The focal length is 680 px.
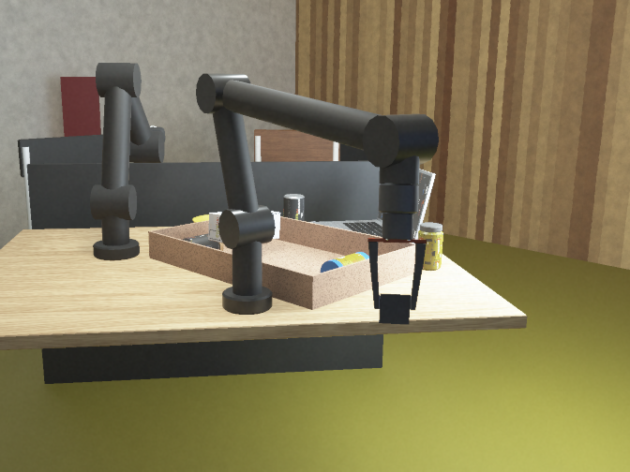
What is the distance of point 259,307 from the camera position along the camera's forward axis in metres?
1.417

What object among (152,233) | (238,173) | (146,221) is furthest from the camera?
(146,221)

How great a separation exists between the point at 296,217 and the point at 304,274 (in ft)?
2.234

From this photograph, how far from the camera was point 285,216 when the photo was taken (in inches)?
83.80

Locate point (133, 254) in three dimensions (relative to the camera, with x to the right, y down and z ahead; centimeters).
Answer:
(-49.5, 5.0, 183.4)

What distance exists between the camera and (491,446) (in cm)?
211.1

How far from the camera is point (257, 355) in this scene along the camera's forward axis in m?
2.559

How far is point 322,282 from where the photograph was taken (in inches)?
57.64

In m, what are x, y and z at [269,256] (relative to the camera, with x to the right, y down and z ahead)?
(-0.126, 0.056, 1.871)

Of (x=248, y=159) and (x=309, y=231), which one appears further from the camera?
(x=309, y=231)

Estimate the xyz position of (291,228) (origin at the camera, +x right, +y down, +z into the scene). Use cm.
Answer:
(-7.1, -2.1, 201.5)

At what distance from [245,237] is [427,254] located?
57.1cm

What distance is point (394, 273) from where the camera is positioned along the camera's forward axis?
166.5 cm

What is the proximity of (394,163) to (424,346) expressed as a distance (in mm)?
1933

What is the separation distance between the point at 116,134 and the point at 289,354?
1.142 m

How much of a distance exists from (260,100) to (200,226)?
730 millimetres

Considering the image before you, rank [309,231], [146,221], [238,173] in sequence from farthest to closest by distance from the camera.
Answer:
[146,221]
[309,231]
[238,173]

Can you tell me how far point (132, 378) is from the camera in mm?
2498

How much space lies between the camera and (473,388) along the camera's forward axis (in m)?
2.502

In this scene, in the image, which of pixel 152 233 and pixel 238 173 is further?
pixel 152 233

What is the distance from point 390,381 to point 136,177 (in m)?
1.186

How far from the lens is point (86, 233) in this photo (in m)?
2.111
